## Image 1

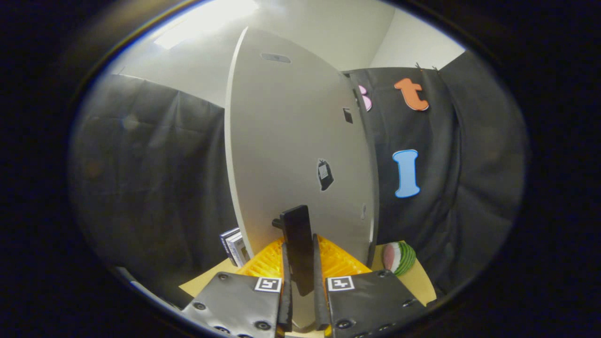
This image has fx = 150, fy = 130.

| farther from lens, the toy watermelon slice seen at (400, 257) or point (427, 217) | point (427, 217) |
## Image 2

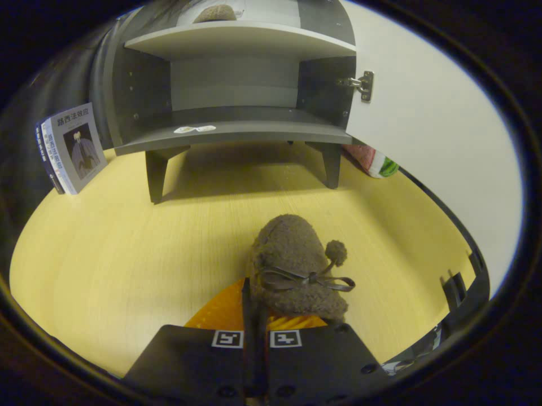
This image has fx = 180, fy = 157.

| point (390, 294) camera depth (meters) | 0.182 |
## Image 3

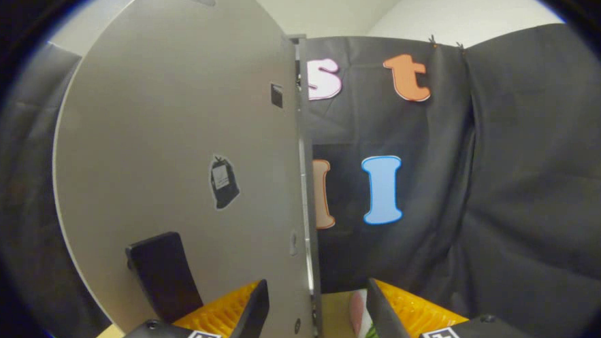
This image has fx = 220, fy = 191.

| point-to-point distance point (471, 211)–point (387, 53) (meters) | 0.741 |
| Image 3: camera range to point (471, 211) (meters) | 0.629 |
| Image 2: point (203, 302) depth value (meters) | 0.167 |
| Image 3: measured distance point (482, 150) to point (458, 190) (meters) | 0.197 |
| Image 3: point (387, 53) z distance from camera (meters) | 0.688 |
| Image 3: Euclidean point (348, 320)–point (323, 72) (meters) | 1.000 |
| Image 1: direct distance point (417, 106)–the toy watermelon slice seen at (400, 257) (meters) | 0.812 |
